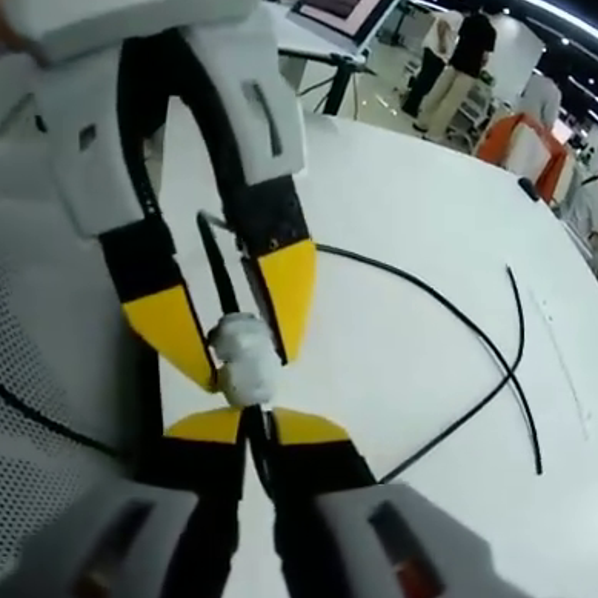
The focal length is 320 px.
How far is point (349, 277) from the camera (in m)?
0.33
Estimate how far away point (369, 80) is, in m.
3.61
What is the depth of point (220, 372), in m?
0.11
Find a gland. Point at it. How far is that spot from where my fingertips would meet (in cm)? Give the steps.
Where the fingertips would meet: pixel (271, 413), depth ≈ 12.5 cm
Gland: pixel (242, 349), depth ≈ 10.5 cm
Forward = object depth - fingertip depth = 10.5 - 12.5 = -2.0 cm
Right of the fingertips ≈ -1.0 cm
Down from the fingertips ≈ -3.4 cm
Straight-line distance = √(forward² + right² + down²) = √((-2.0)² + (-1.0)² + (-3.4)²) = 4.1 cm
